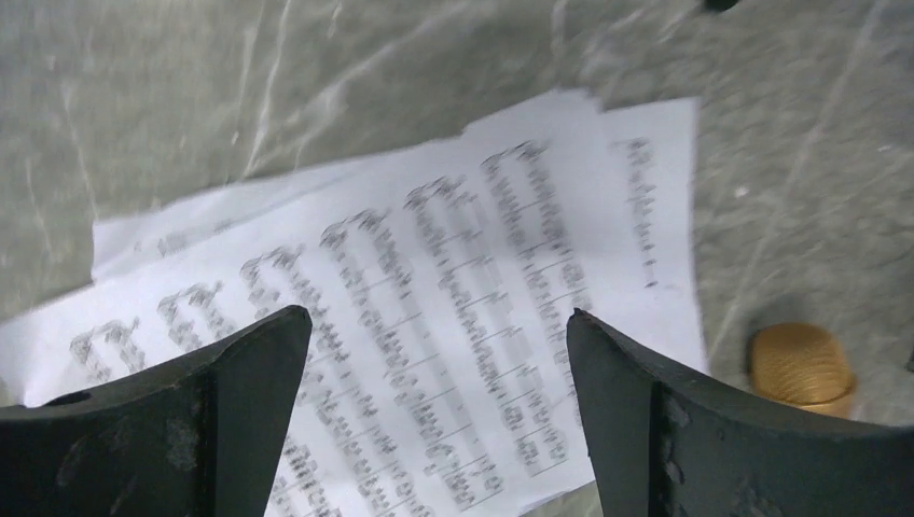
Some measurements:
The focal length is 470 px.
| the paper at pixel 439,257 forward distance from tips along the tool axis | 7.2 centimetres |
